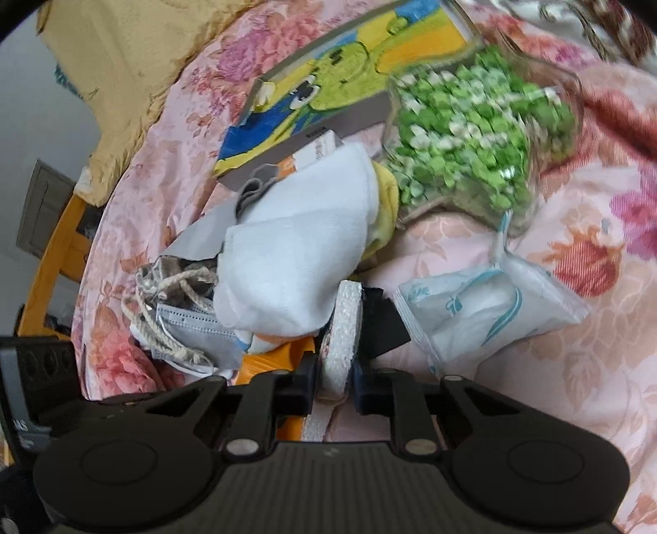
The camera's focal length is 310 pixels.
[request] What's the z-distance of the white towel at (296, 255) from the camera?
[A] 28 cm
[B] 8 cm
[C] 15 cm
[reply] C
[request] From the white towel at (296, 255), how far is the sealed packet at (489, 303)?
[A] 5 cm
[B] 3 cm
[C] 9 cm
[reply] C
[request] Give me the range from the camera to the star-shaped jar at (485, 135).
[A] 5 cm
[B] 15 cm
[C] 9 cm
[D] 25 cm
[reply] B
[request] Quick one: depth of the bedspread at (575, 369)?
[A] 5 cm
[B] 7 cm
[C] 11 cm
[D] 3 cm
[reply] C
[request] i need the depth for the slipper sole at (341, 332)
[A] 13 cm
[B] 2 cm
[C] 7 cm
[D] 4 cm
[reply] A
